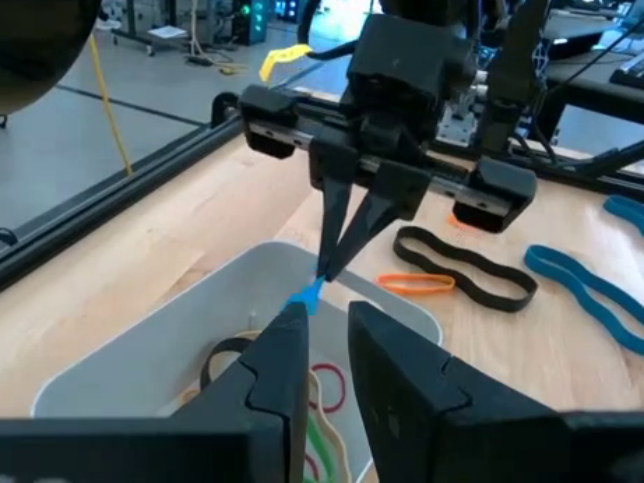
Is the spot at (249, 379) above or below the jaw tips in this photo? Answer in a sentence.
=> The spot at (249, 379) appears below the jaw tips in the photo.
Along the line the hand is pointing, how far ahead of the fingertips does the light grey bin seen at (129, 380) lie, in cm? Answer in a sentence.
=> Ignoring sideways offset, the light grey bin is ahead of the fingertips along the gripper's axis by 11.3 cm.
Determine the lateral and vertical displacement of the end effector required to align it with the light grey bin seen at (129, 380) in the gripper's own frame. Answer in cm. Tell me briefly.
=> Move 9.7 cm to the left and 10.6 cm down.
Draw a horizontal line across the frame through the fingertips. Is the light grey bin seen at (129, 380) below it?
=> Yes.
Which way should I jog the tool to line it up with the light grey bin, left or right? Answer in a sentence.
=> To reach the light grey bin, the hand has to go left.
